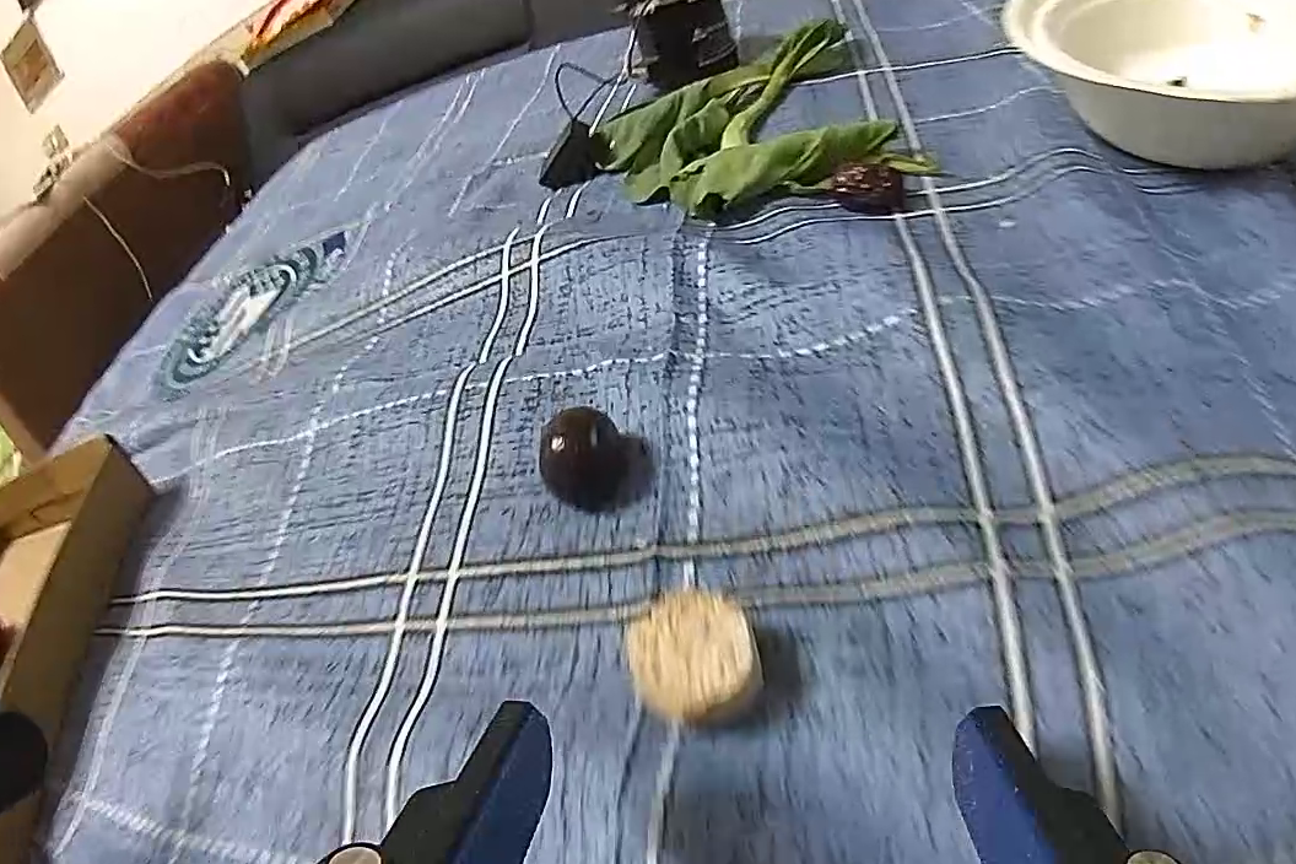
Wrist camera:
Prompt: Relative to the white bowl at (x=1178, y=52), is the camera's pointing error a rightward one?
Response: No.

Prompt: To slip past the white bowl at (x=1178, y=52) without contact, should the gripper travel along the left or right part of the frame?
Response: Left.

